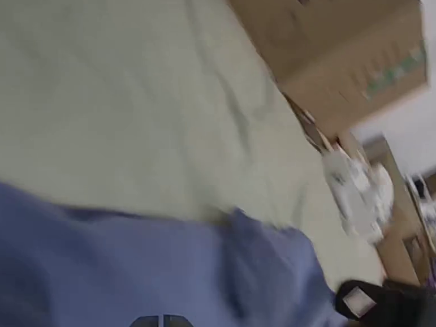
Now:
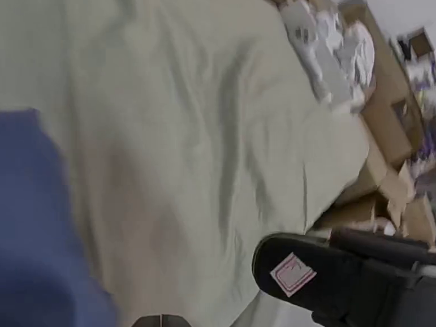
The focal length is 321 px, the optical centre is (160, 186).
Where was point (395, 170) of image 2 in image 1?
hidden
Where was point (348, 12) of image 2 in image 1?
[373, 156]
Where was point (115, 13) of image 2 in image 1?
[243, 159]
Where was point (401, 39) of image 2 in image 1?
[417, 179]
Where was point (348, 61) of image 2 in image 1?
[370, 201]
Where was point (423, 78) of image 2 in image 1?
[435, 215]
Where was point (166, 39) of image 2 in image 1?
[266, 181]
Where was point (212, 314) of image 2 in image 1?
out of view
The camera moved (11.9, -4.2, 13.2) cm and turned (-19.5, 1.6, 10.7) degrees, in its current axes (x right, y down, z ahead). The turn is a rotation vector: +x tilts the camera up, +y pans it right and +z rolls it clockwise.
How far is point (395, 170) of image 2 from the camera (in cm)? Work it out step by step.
In image 1: hidden, so can't triangulate
Depth ≈ 124.9 cm
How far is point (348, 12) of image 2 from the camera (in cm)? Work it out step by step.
In image 1: (373, 156)
Lens distortion: too large to triangulate
Depth ≈ 131.7 cm
